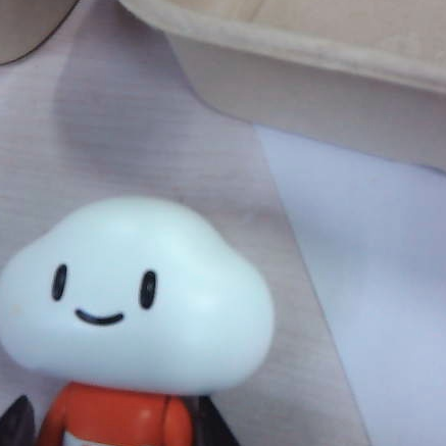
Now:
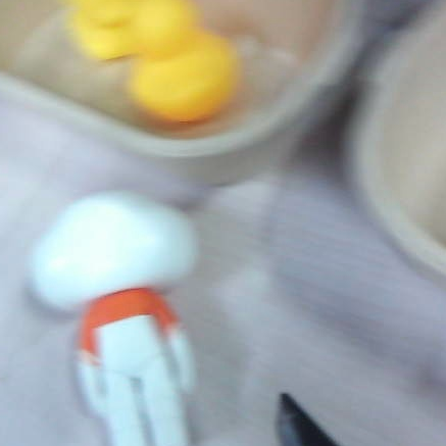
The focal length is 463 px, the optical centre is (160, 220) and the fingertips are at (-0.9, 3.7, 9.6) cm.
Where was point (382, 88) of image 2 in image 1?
out of view
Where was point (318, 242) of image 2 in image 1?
[117, 102]
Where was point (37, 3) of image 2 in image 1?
out of view
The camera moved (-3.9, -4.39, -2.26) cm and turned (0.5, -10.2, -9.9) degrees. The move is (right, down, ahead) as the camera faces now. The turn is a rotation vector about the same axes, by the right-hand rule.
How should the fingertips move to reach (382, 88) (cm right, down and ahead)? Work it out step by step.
In image 1: out of view, so can't triangulate
Estimated depth ~ 13.7 cm
Right of the camera = (x - centre x) * depth / focal length = (382 - 160) * 13.7 / 463 = 6.6 cm
Down from the camera = (y - centre y) * depth / focal length = (88 - 220) * 13.7 / 463 = -3.9 cm
Offset = (right, down, depth) - fingertips = (6.6, -3.9, 13.7) - (-0.9, 3.7, 9.6) = (7.5, -7.6, 4.1) cm
Between the fingers? no
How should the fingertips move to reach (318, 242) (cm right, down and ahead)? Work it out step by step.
In image 1: (117, 102)
Lens distortion: small
Without the rotation = (117, 102) rotated by (-0.5, 10.2, 9.9) degrees = (220, 107)
Disparity in y = 107 - 242 = -135 px
Pixels from centre = 107 - 220 = -113 px
Depth = (focal length * move down - pixels from centre * move ahead) / disparity = (463 * (-4.39) - (-113) * (-2.26)) / (-135) = (-2032.57 - 255.38) / (-135) = -2287.95 / (-135) = 16.9 cm
Right of the camera = (x - centre x) * depth / focal length = (318 - 160) * 16.9 / 463 = 5.8 cm
Down from the camera = (y - centre y) * depth / focal length = (242 - 220) * 16.9 / 463 = 0.8 cm
Offset = (right, down, depth) - fingertips = (5.8, 0.8, 16.9) - (-0.9, 3.7, 9.6) = (6.7, -2.9, 7.3) cm
Between the fingers? no
